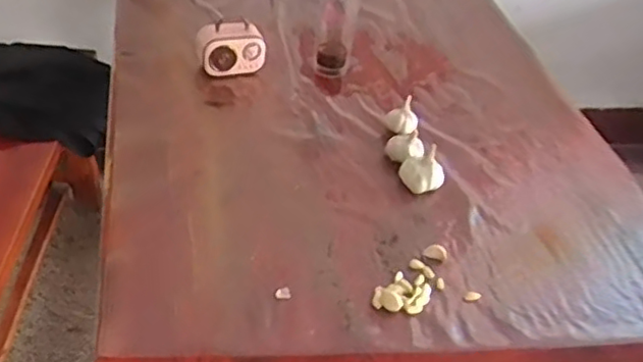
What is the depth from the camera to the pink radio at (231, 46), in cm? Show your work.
Edge pixels: (196, 49), (266, 49)
Actual size across the line of sight ~ 11.8 cm
Size in pixels = 266 - 196 = 70 px
Focal length ~ 650 px
Depth = focal length * actual size / size in pixels = 650 * 11.8 / 70 = 109.6 cm
